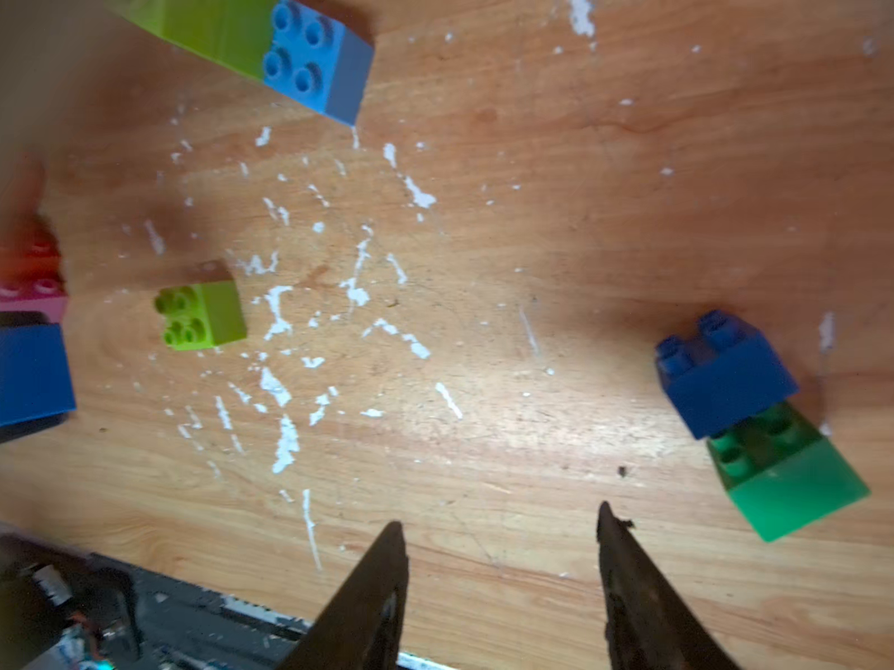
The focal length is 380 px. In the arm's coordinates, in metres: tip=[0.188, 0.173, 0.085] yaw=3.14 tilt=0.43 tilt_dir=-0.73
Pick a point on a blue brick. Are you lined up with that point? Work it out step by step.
Blue brick: pixel (724, 378)
Where the gripper would land: (561, 419)
Offset right in the picture: about 0.054 m
Offset up in the picture: about 0.033 m
Picture right, in the arm's axes = (cos(yaw), sin(yaw)) = (cos(3.14), sin(3.14)) = (-1.000, 0.002)
Picture up, in the arm's axes = (-sin(yaw), cos(yaw)) = (-0.002, -1.000)
Move = offset right * picture right + offset up * picture up = 0.054 * (-1.000, 0.002) + 0.033 * (-0.002, -1.000) = (-0.054, -0.033) m
New position = tip + move = (0.188, 0.173) + (-0.054, -0.033) = (0.134, 0.140) m
Length of the move = sqrt((-0.054)^2 + (-0.033)^2) = 0.063 m
Lined up (within 0.02 m)? 0.063 >= 0.02, so no
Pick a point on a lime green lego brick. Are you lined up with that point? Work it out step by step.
Lime green lego brick: pixel (222, 29)
Where the gripper would land: (561, 419)
Offset right in the picture: about -0.126 m
Offset up in the picture: about 0.145 m
Picture right, in the arm's axes = (cos(yaw), sin(yaw)) = (cos(3.14), sin(3.14)) = (-1.000, 0.002)
Picture up, in the arm's axes = (-sin(yaw), cos(yaw)) = (-0.002, -1.000)
Move = offset right * picture right + offset up * picture up = -0.126 * (-1.000, 0.002) + 0.145 * (-0.002, -1.000) = (0.126, -0.145) m
New position = tip + move = (0.188, 0.173) + (0.126, -0.145) = (0.314, 0.028) m
Length of the move = sqrt(0.126^2 + (-0.145)^2) = 0.192 m
Lined up (within 0.02 m)? 0.192 >= 0.02, so no
